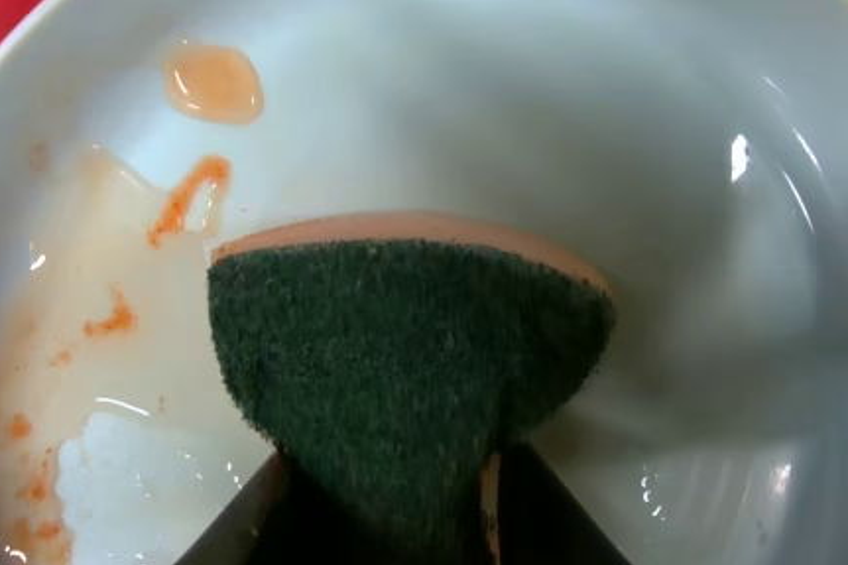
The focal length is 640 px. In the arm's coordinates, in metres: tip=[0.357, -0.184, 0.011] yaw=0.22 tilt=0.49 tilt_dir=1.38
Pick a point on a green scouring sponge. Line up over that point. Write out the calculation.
Green scouring sponge: at (414, 327)
Going straight down, the gripper lands at: (401, 470)
Gap right in the picture: about -0.002 m
Gap up in the picture: about 0.023 m
Picture right, in the arm's axes = (cos(yaw), sin(yaw)) = (cos(0.22), sin(0.22)) = (0.976, 0.218)
Picture up, in the arm's axes = (-sin(yaw), cos(yaw)) = (-0.218, 0.976)
Move = gap right * picture right + gap up * picture up = -0.002 * (0.976, 0.218) + 0.023 * (-0.218, 0.976) = (-0.007, 0.022) m
New position = tip + move = (0.357, -0.184) + (-0.007, 0.022) = (0.350, -0.162) m
Length of the move = sqrt((-0.007)^2 + 0.022^2) = 0.023 m
Lined up to begin with (within 0.02 m)? 0.023 >= 0.02, so no
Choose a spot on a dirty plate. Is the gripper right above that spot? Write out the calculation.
Dirty plate: at (567, 63)
Going straight down, the gripper lands at: (401, 470)
Gap right in the picture: about 0.033 m
Gap up in the picture: about 0.067 m
Picture right, in the arm's axes = (cos(yaw), sin(yaw)) = (cos(0.22), sin(0.22)) = (0.976, 0.218)
Picture up, in the arm's axes = (-sin(yaw), cos(yaw)) = (-0.218, 0.976)
Move = gap right * picture right + gap up * picture up = 0.033 * (0.976, 0.218) + 0.067 * (-0.218, 0.976) = (0.018, 0.073) m
New position = tip + move = (0.357, -0.184) + (0.018, 0.073) = (0.375, -0.111) m
Length of the move = sqrt(0.018^2 + 0.073^2) = 0.075 m
Lined up (within 0.02 m)? 0.075 >= 0.02, so no
